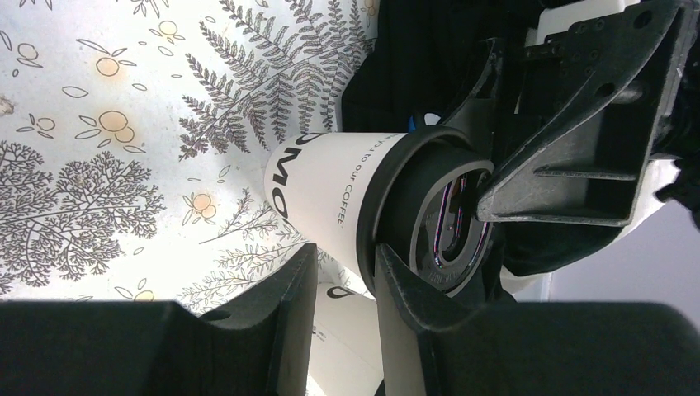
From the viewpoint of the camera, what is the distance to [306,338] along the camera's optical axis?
0.118m

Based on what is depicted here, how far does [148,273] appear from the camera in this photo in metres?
0.194

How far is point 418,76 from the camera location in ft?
0.844

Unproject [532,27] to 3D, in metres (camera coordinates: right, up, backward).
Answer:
(0.139, 0.134, -0.269)

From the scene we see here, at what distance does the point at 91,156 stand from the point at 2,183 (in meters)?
0.032

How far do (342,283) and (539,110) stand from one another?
197 millimetres

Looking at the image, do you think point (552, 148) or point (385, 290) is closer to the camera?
point (385, 290)

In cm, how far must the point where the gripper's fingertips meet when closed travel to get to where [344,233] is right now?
0.5

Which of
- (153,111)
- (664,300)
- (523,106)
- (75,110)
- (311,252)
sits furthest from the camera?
(664,300)

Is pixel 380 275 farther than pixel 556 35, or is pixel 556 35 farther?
pixel 556 35

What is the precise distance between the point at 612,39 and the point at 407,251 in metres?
0.142

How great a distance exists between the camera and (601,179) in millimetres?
177

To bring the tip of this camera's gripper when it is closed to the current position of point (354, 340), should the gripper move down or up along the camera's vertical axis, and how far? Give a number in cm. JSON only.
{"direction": "down", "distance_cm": 6.8}

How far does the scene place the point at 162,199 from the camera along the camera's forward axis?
0.621 feet

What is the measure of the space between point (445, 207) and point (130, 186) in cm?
15.4

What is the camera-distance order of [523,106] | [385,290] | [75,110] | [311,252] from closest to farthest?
1. [385,290]
2. [311,252]
3. [75,110]
4. [523,106]

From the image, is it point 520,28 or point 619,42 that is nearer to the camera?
point 619,42

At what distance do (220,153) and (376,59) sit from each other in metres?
0.126

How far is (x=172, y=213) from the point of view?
0.195 metres

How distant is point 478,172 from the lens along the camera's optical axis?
0.159 m

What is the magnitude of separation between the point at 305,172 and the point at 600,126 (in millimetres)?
145

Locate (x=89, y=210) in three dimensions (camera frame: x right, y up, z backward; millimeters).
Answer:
(-126, -4, -168)

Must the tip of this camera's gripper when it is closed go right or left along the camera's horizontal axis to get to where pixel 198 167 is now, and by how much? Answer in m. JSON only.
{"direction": "left", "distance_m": 0.084}

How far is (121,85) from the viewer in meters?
0.165

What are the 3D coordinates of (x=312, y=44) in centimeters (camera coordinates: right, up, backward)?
(-2.5, 10.1, -22.7)

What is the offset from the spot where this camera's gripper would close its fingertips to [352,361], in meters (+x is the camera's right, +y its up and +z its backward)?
(0.002, -0.077, -0.063)

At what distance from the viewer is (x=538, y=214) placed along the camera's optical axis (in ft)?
0.559
